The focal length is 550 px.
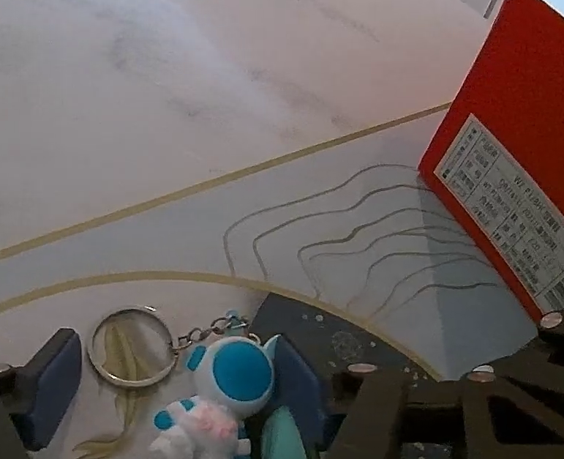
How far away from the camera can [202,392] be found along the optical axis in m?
0.15

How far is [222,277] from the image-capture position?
197 millimetres

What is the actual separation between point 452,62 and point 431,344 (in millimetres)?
234

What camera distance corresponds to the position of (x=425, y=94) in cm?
32.1

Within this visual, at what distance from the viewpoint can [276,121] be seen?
0.26 metres

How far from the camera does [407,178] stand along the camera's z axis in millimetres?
264

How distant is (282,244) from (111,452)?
10.4 cm

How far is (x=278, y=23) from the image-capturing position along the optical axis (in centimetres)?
32.5

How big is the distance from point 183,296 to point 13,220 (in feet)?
0.23

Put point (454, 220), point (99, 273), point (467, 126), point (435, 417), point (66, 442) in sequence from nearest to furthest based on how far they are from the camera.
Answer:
point (435, 417), point (66, 442), point (99, 273), point (467, 126), point (454, 220)

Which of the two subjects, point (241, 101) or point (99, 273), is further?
point (241, 101)

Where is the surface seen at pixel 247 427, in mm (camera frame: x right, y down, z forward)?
(-8, 57, 151)

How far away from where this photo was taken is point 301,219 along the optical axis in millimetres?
226

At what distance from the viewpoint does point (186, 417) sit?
14.0cm

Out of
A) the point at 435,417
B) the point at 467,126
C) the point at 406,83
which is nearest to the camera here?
the point at 435,417

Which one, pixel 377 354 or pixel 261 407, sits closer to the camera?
pixel 261 407

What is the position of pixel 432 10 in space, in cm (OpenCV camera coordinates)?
(13.1, -17.7, 41.7)

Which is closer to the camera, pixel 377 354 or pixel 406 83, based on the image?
pixel 377 354

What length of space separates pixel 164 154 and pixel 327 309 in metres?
0.09

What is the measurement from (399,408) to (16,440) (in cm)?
6.4

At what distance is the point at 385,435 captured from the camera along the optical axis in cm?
8.2

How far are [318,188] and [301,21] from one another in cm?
14.9

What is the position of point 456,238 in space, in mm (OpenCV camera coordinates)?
(82, 4, 248)
